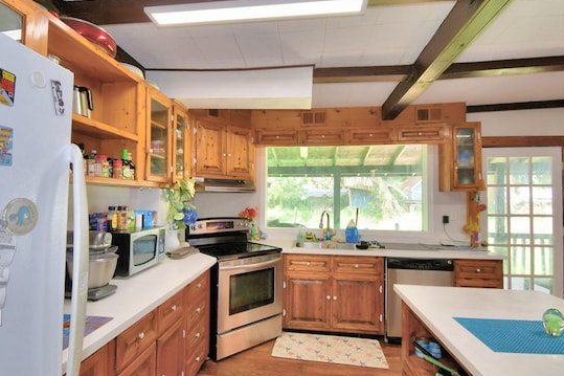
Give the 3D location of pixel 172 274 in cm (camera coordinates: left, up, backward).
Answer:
(76, -60, -184)

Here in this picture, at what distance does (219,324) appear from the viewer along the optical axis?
235 cm

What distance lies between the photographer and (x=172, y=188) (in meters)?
2.47

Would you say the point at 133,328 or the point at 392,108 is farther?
the point at 392,108

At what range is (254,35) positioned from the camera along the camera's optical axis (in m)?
1.90

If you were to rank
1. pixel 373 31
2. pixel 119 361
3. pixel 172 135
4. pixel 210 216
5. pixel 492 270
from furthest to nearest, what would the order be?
pixel 210 216
pixel 492 270
pixel 172 135
pixel 373 31
pixel 119 361

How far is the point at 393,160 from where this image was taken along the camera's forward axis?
362 centimetres

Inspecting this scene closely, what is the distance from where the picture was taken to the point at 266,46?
205 cm

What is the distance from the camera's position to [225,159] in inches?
120

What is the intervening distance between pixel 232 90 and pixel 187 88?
1.34 feet

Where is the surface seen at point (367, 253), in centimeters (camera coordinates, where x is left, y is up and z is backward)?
(-88, -69, -292)

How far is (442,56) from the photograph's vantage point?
1875mm

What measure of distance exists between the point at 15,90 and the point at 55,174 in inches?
8.2

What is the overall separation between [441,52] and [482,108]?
204 cm

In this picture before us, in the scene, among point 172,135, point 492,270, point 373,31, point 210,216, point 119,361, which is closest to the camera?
point 119,361

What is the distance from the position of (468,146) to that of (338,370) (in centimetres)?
272

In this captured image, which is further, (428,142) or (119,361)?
(428,142)

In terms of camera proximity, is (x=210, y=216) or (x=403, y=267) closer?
(x=403, y=267)

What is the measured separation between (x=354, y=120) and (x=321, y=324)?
2330 millimetres

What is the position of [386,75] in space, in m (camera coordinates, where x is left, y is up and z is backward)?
(-0.86, 0.93, -2.37)

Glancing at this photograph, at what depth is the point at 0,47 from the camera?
22.9 inches

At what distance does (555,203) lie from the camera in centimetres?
334

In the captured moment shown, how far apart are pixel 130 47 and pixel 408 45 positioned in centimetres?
208
